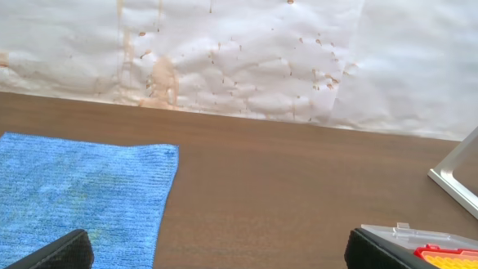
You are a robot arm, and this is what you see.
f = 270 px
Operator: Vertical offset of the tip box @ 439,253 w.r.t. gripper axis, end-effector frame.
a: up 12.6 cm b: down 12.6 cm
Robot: b
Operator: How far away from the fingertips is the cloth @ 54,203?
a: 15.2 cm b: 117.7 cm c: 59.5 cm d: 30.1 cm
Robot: d
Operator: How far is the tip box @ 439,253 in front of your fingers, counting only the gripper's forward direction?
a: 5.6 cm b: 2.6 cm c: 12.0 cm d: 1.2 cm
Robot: c
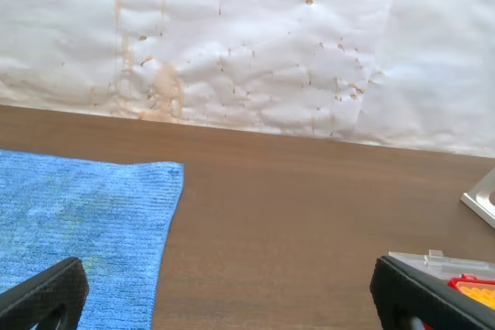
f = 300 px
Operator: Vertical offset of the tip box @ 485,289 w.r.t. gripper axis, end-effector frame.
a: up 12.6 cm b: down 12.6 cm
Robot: b
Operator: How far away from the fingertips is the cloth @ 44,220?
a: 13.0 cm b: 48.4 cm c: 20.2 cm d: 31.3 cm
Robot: d
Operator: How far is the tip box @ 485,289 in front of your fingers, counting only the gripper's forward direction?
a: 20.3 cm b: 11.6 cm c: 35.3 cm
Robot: b
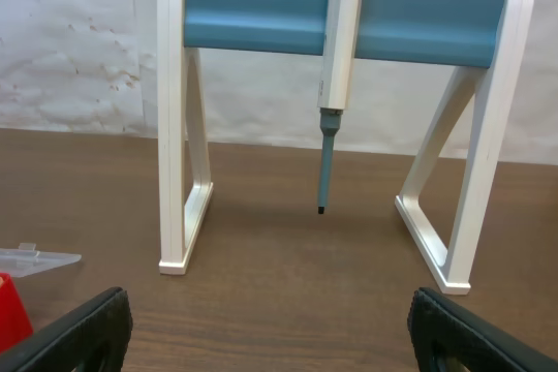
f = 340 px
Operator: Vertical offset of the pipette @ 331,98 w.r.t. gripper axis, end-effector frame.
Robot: up 0.7 cm
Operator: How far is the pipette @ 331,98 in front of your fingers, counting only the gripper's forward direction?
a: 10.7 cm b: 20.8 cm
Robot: b
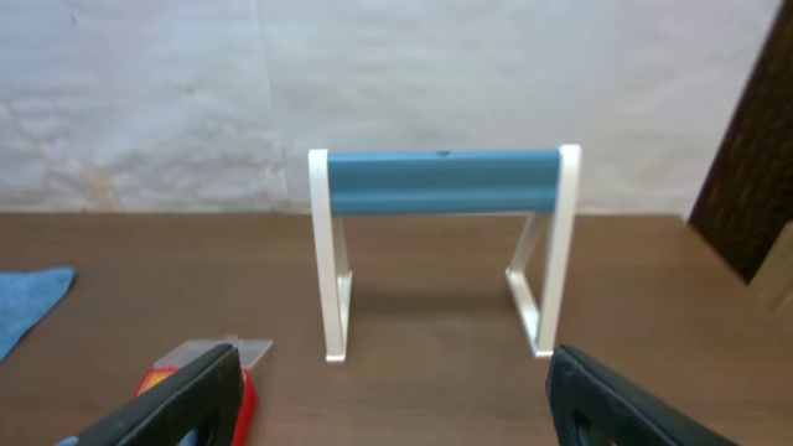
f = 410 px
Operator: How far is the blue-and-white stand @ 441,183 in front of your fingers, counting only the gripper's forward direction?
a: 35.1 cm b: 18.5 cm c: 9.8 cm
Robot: a
